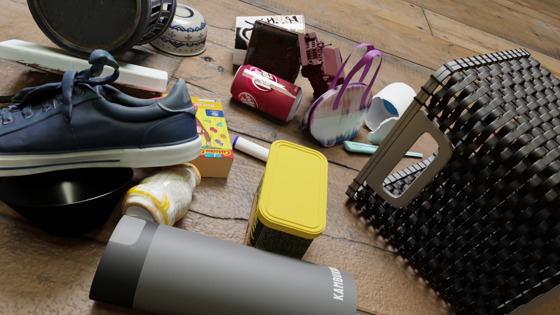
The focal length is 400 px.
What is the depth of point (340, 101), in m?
0.619
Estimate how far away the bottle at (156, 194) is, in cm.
46.7
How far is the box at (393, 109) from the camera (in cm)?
73.8
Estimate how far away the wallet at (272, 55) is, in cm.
70.8
